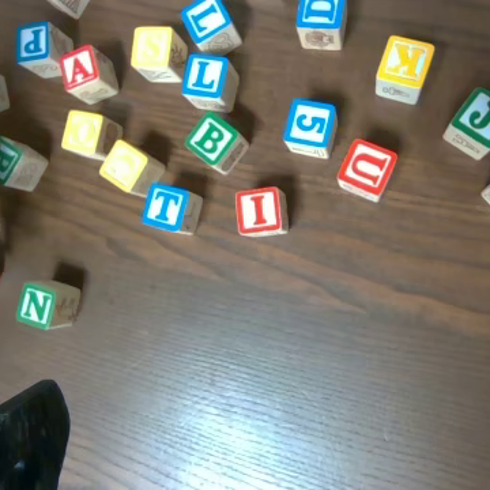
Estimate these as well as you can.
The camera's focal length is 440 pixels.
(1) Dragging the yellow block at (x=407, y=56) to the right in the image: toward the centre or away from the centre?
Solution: away from the centre
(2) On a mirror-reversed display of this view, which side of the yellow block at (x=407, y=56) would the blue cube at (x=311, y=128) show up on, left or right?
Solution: right
